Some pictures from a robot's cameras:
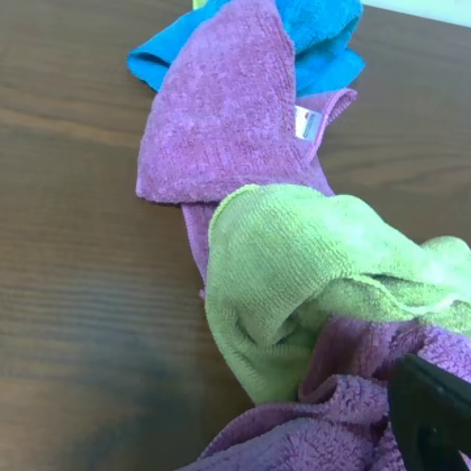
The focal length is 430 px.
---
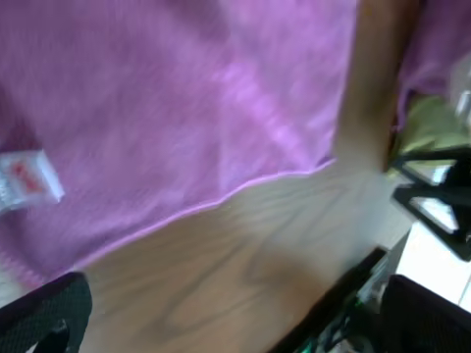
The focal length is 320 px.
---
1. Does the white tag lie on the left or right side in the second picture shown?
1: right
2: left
2
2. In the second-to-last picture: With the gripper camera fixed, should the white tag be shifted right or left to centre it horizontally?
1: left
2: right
1
